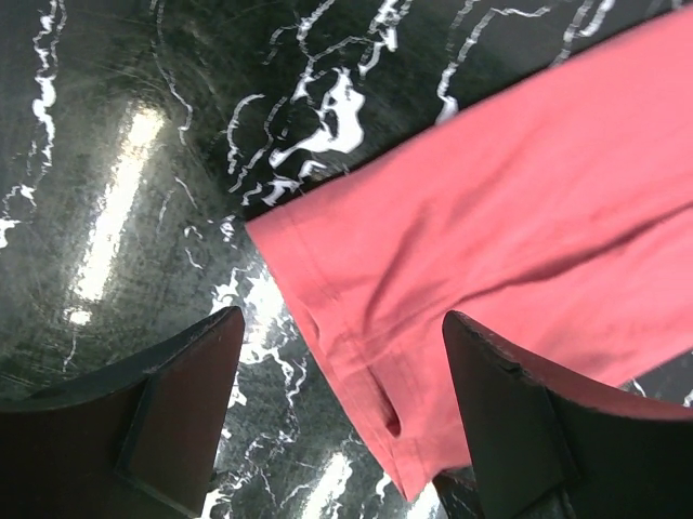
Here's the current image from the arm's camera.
Would you say the spot at (636, 239) or the spot at (57, 81) is farther from the camera? spot at (636, 239)
Find the difference in distance from the camera, the spot at (373, 449) versus the spot at (353, 268). (Unit: inches) Leave out the unit. 2.3
hey which is further back, the spot at (258, 292) or the spot at (251, 71) spot at (258, 292)
Quick one: depth of the spot at (224, 266) in inches? Leave out the unit. 8.8
How far is the spot at (353, 268) located from the spot at (57, 81) in inches? Leave out the unit. 6.2
Calculate the distance from the spot at (636, 239) to the spot at (251, 71). (Unit: inches) Leave out the unit. 10.3
